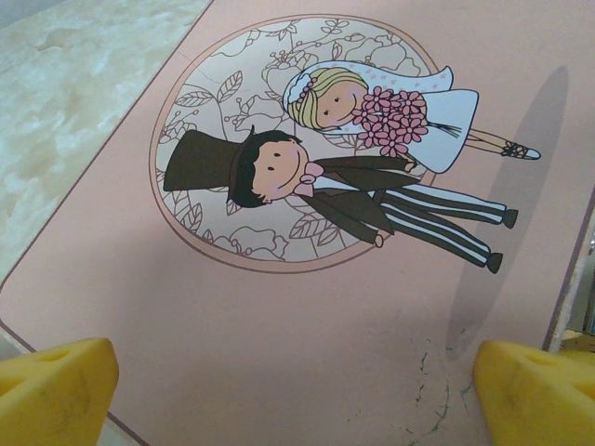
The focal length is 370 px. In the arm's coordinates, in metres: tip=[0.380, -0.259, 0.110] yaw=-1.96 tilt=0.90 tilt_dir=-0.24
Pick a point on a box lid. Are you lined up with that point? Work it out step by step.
Box lid: pixel (279, 325)
Spot straight below the gripper: (331, 376)
Offset right in the image ≈ -0.028 m
Offset up in the image ≈ 0.026 m
Image right, in the arm's axes = (cos(yaw), sin(yaw)) = (cos(-1.96), sin(-1.96)) = (-0.379, -0.925)
Image up, in the arm's axes = (-sin(yaw), cos(yaw)) = (0.925, -0.379)
Move = offset right · image right + offset up · image up = -0.028 · (-0.379, -0.925) + 0.026 · (0.925, -0.379) = (0.035, 0.016) m
Target = tip + move = (0.380, -0.259) + (0.035, 0.016) = (0.415, -0.243) m
Distance to move = √(0.035² + 0.016²) = 0.038 m
Lined up (within 0.02 m)? 0.038 ≥ 0.02, so no
